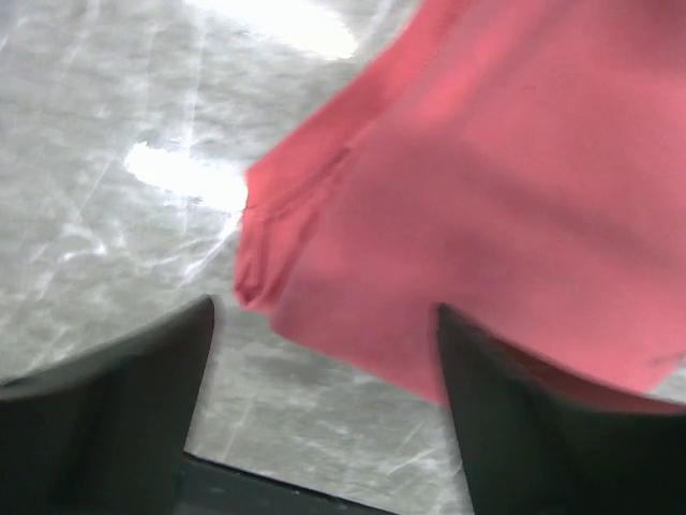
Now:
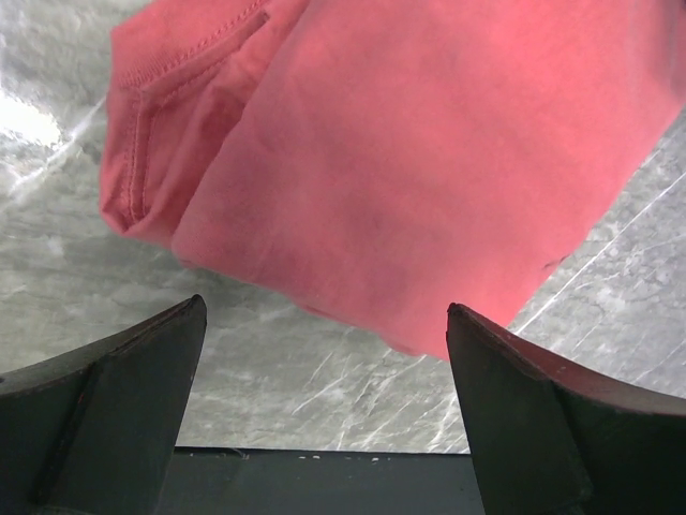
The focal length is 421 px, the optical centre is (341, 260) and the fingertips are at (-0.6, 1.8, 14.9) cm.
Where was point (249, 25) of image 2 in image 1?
[337, 157]
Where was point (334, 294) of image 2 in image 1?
[398, 368]
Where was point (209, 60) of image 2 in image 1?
[309, 184]
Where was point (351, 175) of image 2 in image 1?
[404, 270]
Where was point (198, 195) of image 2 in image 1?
[289, 281]
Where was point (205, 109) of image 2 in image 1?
[303, 219]
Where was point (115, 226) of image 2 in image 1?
[242, 300]
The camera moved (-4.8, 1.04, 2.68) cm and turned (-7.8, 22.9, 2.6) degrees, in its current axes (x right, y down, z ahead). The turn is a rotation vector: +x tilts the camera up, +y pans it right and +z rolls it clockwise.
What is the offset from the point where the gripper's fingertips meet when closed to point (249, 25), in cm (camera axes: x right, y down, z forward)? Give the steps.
Same point in image 1: (337, 157)
Lens distortion: small
With the camera's turn undone = (337, 157) rotated by (7.8, -22.9, -2.6) degrees = (147, 84)
Disparity in x = 147 - 249 = -102 px
Pixels from centre = 147 - 341 = -194 px
Depth = (focal length × move right - pixels from centre × move ahead) / disparity = (421 × (-4.8) - (-194) × 2.68) / (-102) = (-2020.8 - (-519.92)) / (-102) = -1500.88 / (-102) = 14.7 cm
Right of the camera = (x - centre x) × depth / focal length = (249 - 341) × 14.7 / 421 = -3.2 cm
Down from the camera = (y - centre y) × depth / focal length = (25 - 260) × 14.7 / 421 = -8.2 cm
Offset = (right, down, depth) - fingertips = (-3.2, -8.2, 14.7) - (-0.6, 1.8, 14.9) = (-2.6, -10.0, -0.2) cm
Between the fingers? no
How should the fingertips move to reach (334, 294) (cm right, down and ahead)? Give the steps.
Same point in image 1: (398, 368)
Lens distortion: small
With the camera's turn undone = (398, 368) rotated by (7.8, -22.9, -2.6) degrees = (231, 311)
Disparity in x = 231 - 334 = -103 px
Pixels from centre = 231 - 341 = -110 px
Depth = (focal length × move right - pixels from centre × move ahead) / disparity = (421 × (-4.8) - (-110) × 2.68) / (-103) = (-2020.8 - (-294.8)) / (-103) = -1726 / (-103) = 16.8 cm
Right of the camera = (x - centre x) × depth / focal length = (334 - 341) × 16.8 / 421 = -0.3 cm
Down from the camera = (y - centre y) × depth / focal length = (294 - 260) × 16.8 / 421 = 1.4 cm
Offset = (right, down, depth) - fingertips = (-0.3, 1.4, 16.8) - (-0.6, 1.8, 14.9) = (0.3, -0.4, 1.9) cm
Between the fingers? maybe
